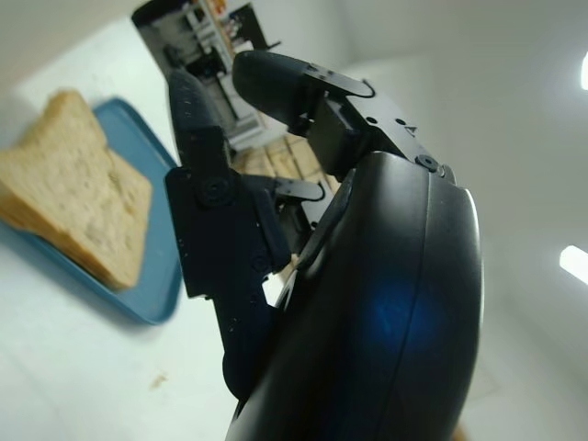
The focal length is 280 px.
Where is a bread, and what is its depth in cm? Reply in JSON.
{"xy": [70, 192], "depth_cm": 17.9}
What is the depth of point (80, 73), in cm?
27.2
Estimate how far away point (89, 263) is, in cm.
18.2
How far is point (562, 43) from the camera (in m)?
1.723
